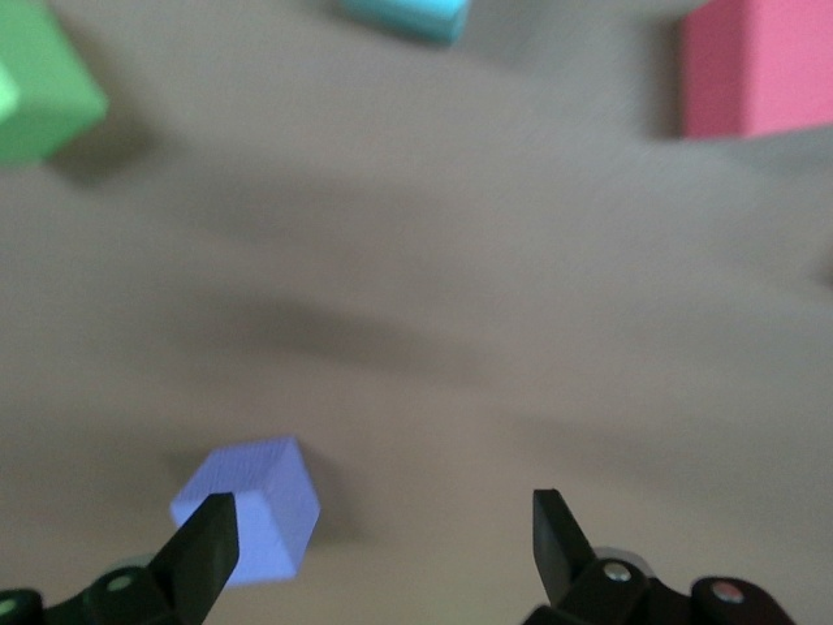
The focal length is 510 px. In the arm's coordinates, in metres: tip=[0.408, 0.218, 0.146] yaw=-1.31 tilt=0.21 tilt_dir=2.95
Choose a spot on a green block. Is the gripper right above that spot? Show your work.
Green block: pixel (50, 98)
Where the gripper would land: (422, 338)
Gap right in the image ≈ -0.178 m
Gap up in the image ≈ 0.136 m
Image right, in the arm's axes = (cos(yaw), sin(yaw)) = (cos(-1.31), sin(-1.31)) = (0.258, -0.966)
Image up, in the arm's axes = (-sin(yaw), cos(yaw)) = (0.966, 0.258)
Move = gap right * image right + gap up * image up = -0.178 * (0.258, -0.966) + 0.136 * (0.966, 0.258) = (0.085, 0.207) m
Goal = tip + move = (0.408, 0.218) + (0.085, 0.207) = (0.493, 0.425) m
Length of the move = sqrt(0.085^2 + 0.207^2) = 0.224 m
Lined up (within 0.02 m)? 0.224 >= 0.02, so no
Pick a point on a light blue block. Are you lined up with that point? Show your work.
Light blue block: pixel (264, 472)
Where the gripper would land: (422, 338)
Gap right in the image ≈ -0.093 m
Gap up in the image ≈ -0.074 m
Image right, in the arm's axes = (cos(yaw), sin(yaw)) = (cos(-1.31), sin(-1.31)) = (0.258, -0.966)
Image up, in the arm's axes = (-sin(yaw), cos(yaw)) = (0.966, 0.258)
Move = gap right * image right + gap up * image up = -0.093 * (0.258, -0.966) + (-0.074) * (0.966, 0.258) = (-0.095, 0.071) m
Goal = tip + move = (0.408, 0.218) + (-0.095, 0.071) = (0.313, 0.289) m
Length of the move = sqrt((-0.095)^2 + 0.071^2) = 0.119 m
Lined up (within 0.02 m)? 0.119 >= 0.02, so no
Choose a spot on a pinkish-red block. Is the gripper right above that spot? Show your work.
Pinkish-red block: pixel (756, 55)
Where the gripper would land: (422, 338)
Gap right in the image ≈ 0.137 m
Gap up in the image ≈ 0.142 m
Image right, in the arm's axes = (cos(yaw), sin(yaw)) = (cos(-1.31), sin(-1.31)) = (0.258, -0.966)
Image up, in the arm's axes = (-sin(yaw), cos(yaw)) = (0.966, 0.258)
Move = gap right * image right + gap up * image up = 0.137 * (0.258, -0.966) + 0.142 * (0.966, 0.258) = (0.173, -0.096) m
Goal = tip + move = (0.408, 0.218) + (0.173, -0.096) = (0.581, 0.122) m
Length of the move = sqrt(0.173^2 + (-0.096)^2) = 0.198 m
Lined up (within 0.02 m)? 0.198 >= 0.02, so no
